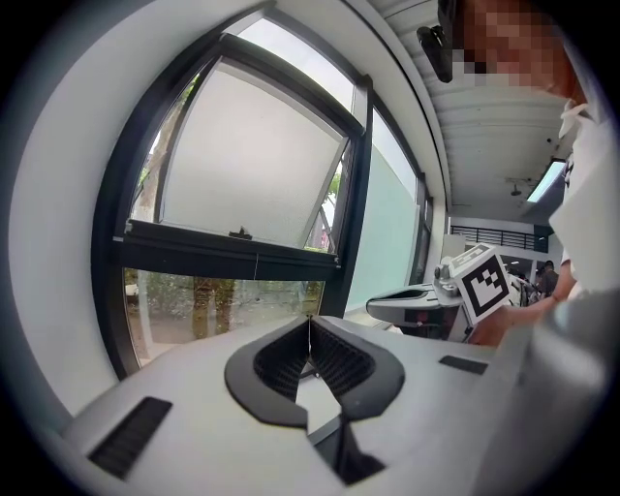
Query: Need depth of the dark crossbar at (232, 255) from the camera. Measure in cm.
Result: Along the camera's viewing axis, the dark crossbar at (232, 255) is 40.3 cm out.
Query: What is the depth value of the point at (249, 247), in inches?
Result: The camera is separated from the point at (249, 247) by 17.2 in.
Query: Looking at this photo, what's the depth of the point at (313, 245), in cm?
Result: The camera is separated from the point at (313, 245) by 90.6 cm.
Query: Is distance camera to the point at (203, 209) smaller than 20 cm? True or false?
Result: false
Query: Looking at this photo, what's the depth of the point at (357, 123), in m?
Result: The distance from the camera to the point at (357, 123) is 0.648 m.
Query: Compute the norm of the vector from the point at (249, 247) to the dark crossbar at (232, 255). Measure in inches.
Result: The 3D distance between the point at (249, 247) and the dark crossbar at (232, 255) comes to 2.2 in.
